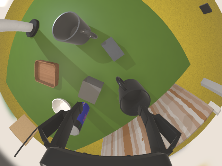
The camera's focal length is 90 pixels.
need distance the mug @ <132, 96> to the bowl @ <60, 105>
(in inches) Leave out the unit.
12.2

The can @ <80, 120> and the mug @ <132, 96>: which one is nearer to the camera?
can

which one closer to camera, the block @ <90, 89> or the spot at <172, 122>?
block @ <90, 89>

